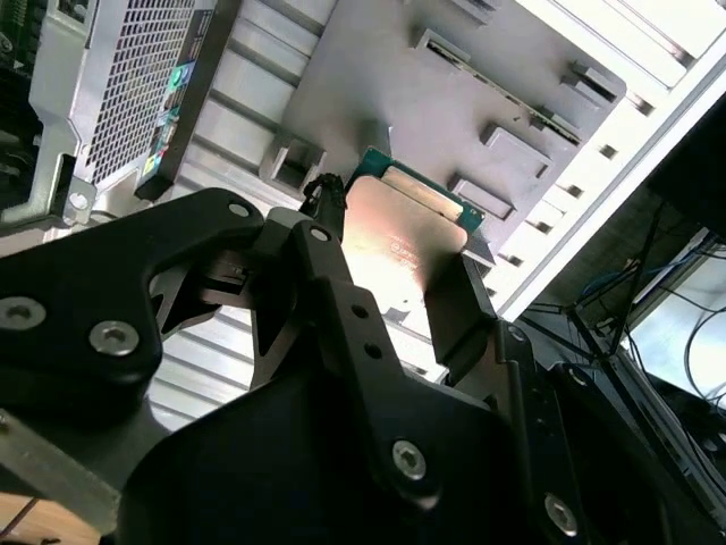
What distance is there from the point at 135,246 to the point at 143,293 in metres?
0.01

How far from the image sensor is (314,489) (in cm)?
6.2

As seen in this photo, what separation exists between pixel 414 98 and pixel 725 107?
3.932 feet

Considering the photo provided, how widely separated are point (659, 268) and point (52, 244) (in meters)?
1.34

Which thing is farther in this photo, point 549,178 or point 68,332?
point 549,178

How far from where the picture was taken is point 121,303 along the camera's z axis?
7.1cm

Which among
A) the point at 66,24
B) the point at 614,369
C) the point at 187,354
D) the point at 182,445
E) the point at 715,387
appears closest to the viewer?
the point at 182,445

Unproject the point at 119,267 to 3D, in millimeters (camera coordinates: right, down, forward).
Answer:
(-42, 0, 78)

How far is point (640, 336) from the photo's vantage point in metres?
1.35

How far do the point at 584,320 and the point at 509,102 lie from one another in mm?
1249

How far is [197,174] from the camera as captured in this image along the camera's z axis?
14.87 inches

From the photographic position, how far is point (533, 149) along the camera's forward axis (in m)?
0.35

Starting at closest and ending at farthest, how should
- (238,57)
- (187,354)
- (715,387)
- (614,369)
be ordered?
1. (238,57)
2. (187,354)
3. (614,369)
4. (715,387)

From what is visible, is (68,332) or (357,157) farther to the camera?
(357,157)

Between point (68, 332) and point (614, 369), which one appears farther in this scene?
point (614, 369)

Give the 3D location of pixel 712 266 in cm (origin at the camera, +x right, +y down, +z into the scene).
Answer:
(96.8, -0.8, 122.3)

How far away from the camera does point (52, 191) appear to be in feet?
0.73

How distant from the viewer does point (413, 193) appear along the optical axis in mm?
146

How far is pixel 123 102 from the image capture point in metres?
0.23

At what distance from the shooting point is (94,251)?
0.257 feet

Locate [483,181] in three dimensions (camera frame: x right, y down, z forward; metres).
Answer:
(0.101, -0.073, 0.371)

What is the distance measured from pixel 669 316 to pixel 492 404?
59.36 inches

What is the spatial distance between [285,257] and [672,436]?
1.31 meters
